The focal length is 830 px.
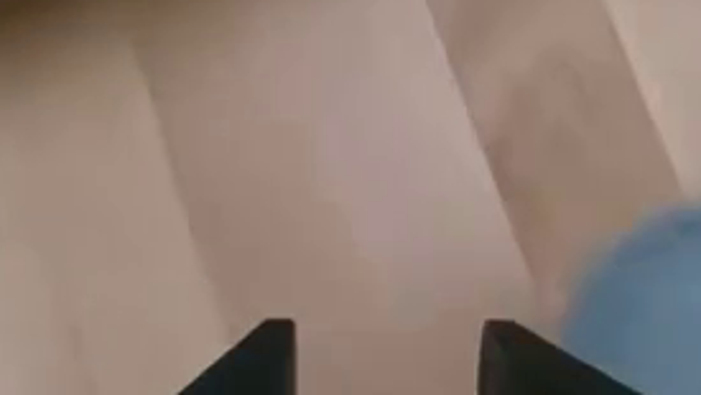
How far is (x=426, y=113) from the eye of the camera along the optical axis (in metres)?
0.253

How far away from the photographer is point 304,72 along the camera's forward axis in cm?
26.1

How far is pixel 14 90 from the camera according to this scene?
0.906 feet

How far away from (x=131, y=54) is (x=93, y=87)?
0.017 meters

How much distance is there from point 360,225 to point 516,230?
0.151ft

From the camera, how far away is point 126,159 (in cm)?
26.7

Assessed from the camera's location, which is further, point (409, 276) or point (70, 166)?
point (70, 166)

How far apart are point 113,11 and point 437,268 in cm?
13.6

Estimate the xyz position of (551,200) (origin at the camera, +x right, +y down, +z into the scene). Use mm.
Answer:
(58, 1, 245)

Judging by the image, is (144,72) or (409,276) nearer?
(409,276)

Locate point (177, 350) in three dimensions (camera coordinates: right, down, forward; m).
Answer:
(-0.055, 0.048, 0.257)

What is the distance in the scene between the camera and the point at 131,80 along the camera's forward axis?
0.270 meters

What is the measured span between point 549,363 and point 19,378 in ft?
0.735

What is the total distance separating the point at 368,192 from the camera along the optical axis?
0.253 meters

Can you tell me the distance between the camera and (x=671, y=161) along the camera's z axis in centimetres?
24.0

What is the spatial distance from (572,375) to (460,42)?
18.2 cm

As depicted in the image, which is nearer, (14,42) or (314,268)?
(314,268)

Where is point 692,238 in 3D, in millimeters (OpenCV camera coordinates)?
(66, 8, 163)

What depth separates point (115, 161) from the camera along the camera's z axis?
0.267 m

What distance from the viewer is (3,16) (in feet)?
0.917

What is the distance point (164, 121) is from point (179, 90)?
11 millimetres
